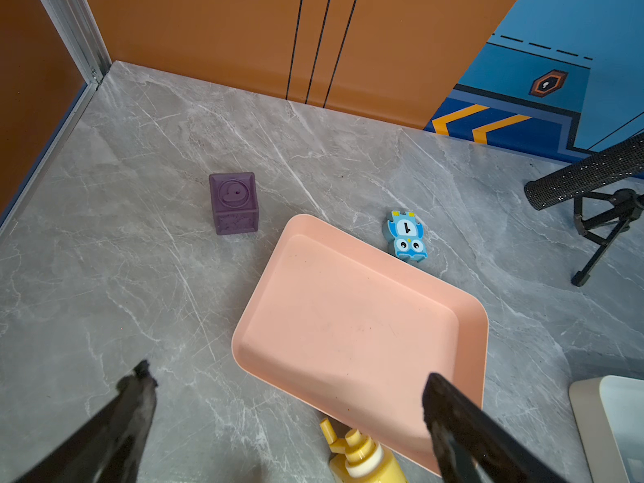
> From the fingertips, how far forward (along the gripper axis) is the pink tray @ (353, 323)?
19.7 centimeters.
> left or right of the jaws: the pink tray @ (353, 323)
Right.
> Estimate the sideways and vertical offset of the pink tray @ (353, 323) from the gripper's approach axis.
Right: 7.7 centimeters, down: 16.2 centimeters.
